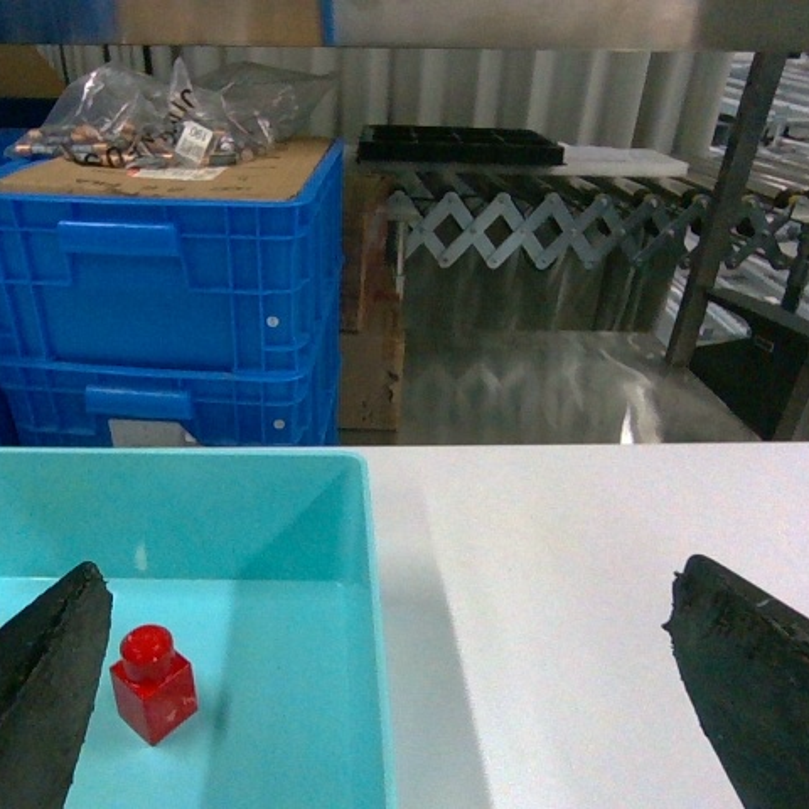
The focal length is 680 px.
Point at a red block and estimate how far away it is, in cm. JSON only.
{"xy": [152, 673], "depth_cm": 33.5}
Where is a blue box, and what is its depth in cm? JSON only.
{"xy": [174, 285], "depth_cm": 60.3}
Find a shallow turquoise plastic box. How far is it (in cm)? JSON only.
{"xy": [238, 548], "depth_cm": 44.0}
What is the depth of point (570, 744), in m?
0.361
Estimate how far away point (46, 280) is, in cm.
61.3
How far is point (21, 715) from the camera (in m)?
0.075
